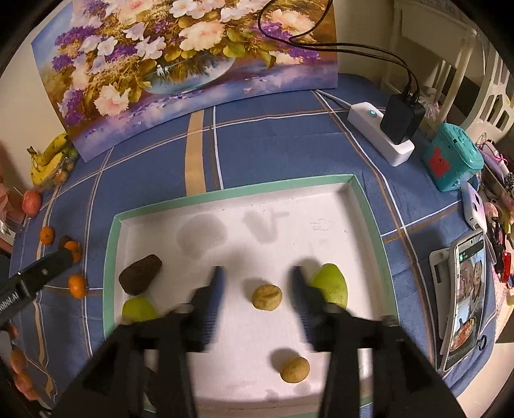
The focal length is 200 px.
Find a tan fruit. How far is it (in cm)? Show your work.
Pixel: (267, 296)
Endpoints: (252, 293), (281, 301)
Size in pixels = sqrt((281 - 252)^2 + (301 - 293)^2) = 30 px
True size ≈ 2.5 cm
Distance from the camera = focal length * true size / size in pixels = 200 * 2.5 / 30 = 16.7 cm
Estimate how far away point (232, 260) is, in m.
0.195
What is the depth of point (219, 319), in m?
0.171
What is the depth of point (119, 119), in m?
0.283
